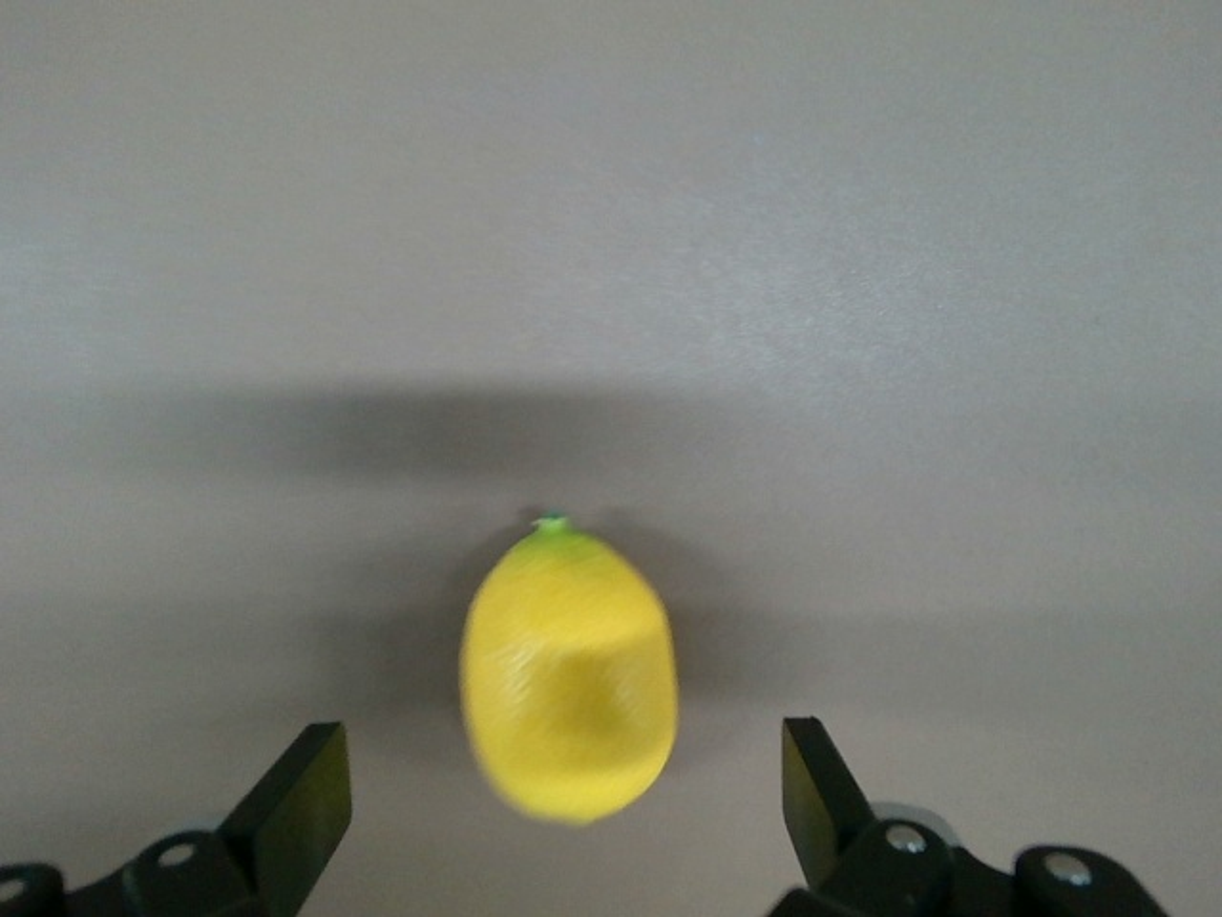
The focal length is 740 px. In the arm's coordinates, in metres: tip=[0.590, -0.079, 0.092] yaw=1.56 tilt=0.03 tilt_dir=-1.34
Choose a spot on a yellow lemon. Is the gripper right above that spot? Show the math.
Yellow lemon: at (568, 673)
Spot straight below the gripper: (580, 653)
Offset right in the image ≈ -0.003 m
Offset up in the image ≈ -0.005 m
Image right, in the arm's axes = (cos(yaw), sin(yaw)) = (cos(1.56), sin(1.56)) = (0.011, 1.000)
Image up, in the arm's axes = (-sin(yaw), cos(yaw)) = (-1.000, 0.011)
Move = offset right · image right + offset up · image up = -0.003 · (0.011, 1.000) + (-0.005) · (-1.000, 0.011) = (0.005, -0.003) m
Goal = tip + move = (0.590, -0.079) + (0.005, -0.003) = (0.595, -0.082) m
Distance to move = √(0.005² + (-0.003)²) = 0.006 m
Lined up (within 0.02 m)? 0.006 < 0.02, so yes
